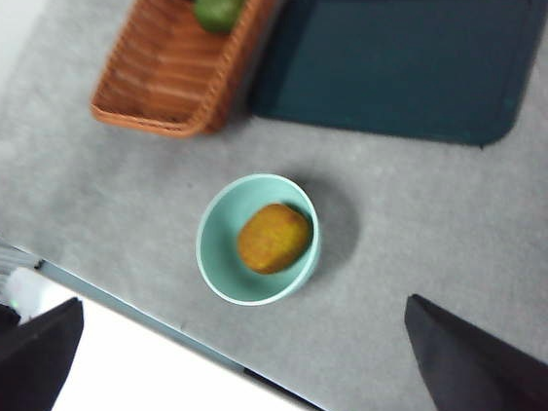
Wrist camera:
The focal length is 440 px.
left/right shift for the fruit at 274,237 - 1.0in to the right
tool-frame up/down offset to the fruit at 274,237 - 3.9in down
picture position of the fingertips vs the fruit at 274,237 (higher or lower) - lower
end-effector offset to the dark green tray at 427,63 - 6.7in to the right; 1.8in up; 12.9in forward
